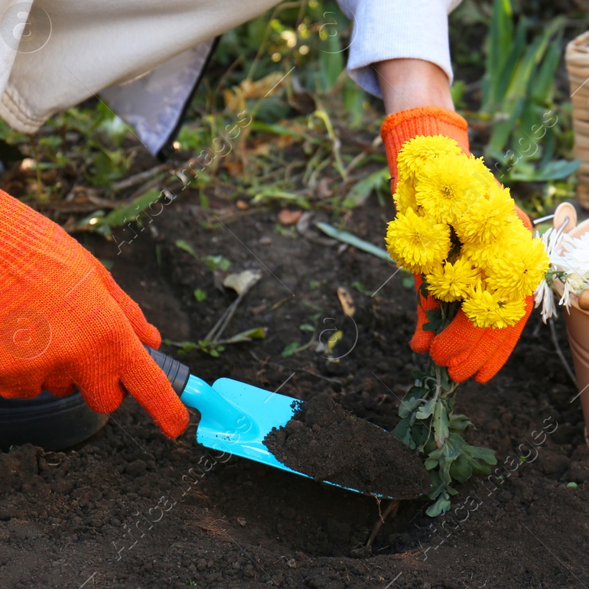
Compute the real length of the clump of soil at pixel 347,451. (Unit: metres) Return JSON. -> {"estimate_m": 0.102}
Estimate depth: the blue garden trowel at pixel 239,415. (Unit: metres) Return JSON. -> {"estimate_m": 0.951}
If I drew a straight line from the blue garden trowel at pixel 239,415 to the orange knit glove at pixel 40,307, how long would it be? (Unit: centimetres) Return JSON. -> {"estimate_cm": 16.1}
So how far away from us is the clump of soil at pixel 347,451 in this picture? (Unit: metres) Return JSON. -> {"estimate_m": 0.933}
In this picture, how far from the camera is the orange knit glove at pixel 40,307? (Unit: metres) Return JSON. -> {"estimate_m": 0.850}
